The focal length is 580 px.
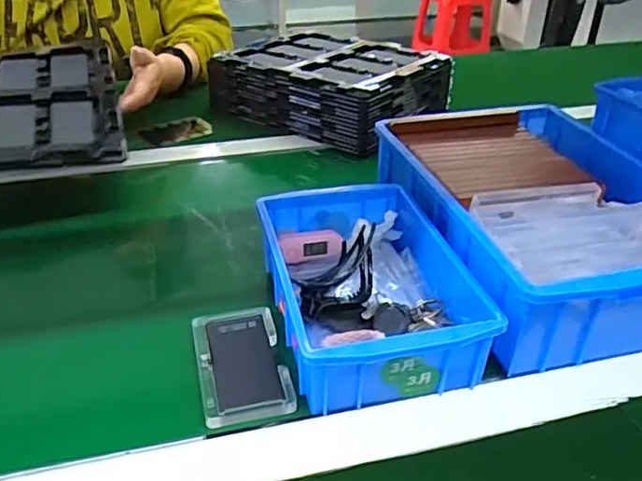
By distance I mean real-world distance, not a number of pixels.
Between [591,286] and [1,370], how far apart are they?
704 millimetres

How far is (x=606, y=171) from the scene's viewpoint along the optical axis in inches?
21.55

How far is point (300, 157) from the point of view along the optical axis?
81.0 cm

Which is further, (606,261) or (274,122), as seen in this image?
(274,122)

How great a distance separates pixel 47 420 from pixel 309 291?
0.504 meters

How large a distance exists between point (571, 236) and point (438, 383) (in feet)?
0.490

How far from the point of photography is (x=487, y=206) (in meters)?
0.439

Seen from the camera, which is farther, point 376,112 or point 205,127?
point 205,127

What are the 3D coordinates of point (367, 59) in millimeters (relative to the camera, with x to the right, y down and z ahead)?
(62, -247, 793)

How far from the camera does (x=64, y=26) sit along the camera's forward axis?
92.4cm

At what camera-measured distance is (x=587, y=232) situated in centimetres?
43.7

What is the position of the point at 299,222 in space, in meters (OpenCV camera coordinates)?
(-0.020, -0.016, 0.513)

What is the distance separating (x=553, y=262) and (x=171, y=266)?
2.866 ft

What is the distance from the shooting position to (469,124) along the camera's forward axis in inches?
24.87

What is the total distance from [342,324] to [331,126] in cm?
35.9

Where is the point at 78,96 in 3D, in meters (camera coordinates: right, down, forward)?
(-0.279, -0.166, 0.660)

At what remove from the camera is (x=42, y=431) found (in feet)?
2.410

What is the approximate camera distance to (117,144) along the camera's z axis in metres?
0.610

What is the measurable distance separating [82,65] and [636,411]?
68.4 centimetres

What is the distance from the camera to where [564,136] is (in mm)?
608

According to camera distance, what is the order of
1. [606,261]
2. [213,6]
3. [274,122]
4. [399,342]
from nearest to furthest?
1. [399,342]
2. [606,261]
3. [274,122]
4. [213,6]

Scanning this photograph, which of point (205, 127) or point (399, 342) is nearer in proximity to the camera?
point (399, 342)

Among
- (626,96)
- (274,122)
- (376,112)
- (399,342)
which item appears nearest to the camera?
(399,342)
